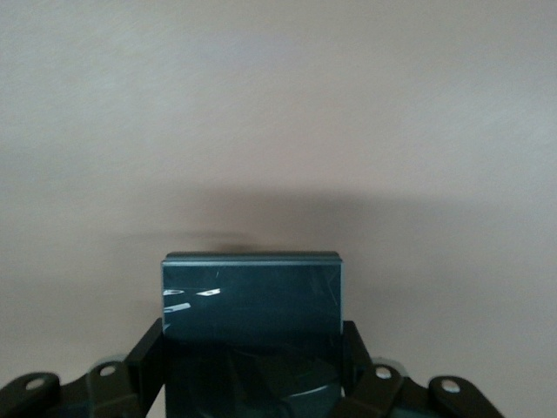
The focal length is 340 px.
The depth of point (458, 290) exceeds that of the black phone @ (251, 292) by 0.083 metres.
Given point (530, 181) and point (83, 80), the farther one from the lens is point (530, 181).
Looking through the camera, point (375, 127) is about 0.189 metres away.
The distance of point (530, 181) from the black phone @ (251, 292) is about 0.188 metres.
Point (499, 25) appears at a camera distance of 0.186 metres.
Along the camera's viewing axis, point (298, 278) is 0.131 metres out.
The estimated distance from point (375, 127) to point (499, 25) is 0.089 metres.
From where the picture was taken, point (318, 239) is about 0.198 metres away.
